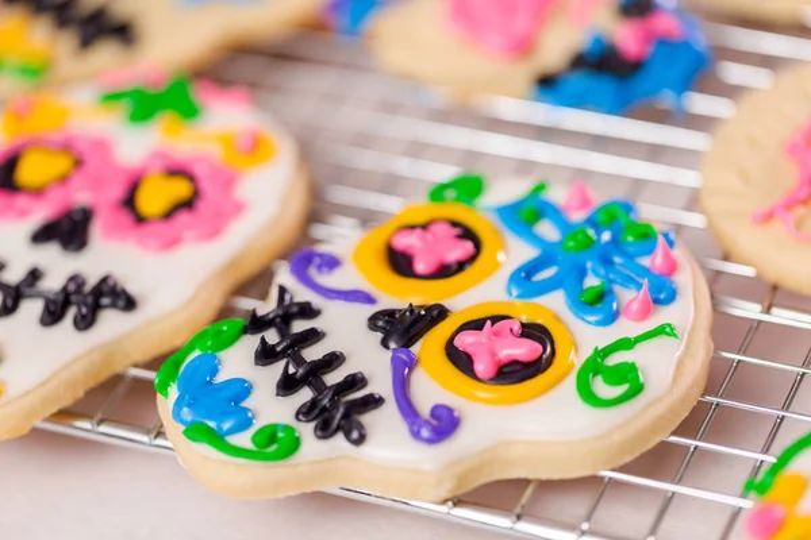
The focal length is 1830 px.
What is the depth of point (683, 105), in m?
0.39
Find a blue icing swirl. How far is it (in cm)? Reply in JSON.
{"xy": [585, 257], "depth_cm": 32.7}
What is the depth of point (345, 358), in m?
0.31
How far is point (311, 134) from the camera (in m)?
0.40
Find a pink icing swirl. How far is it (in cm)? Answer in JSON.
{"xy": [181, 220], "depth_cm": 35.2}
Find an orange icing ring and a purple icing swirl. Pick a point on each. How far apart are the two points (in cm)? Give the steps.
Orange icing ring: pixel (498, 392), depth ≈ 30.2 cm
Purple icing swirl: pixel (407, 409), depth ≈ 30.1 cm
Difference in the image plane ≈ 1.5 cm
Depth difference = 30.2 - 30.1 = 0.1 cm
Straight-line distance = √(difference in the image plane² + depth difference²) = √(1.5² + 0.1²) = 1.5 cm
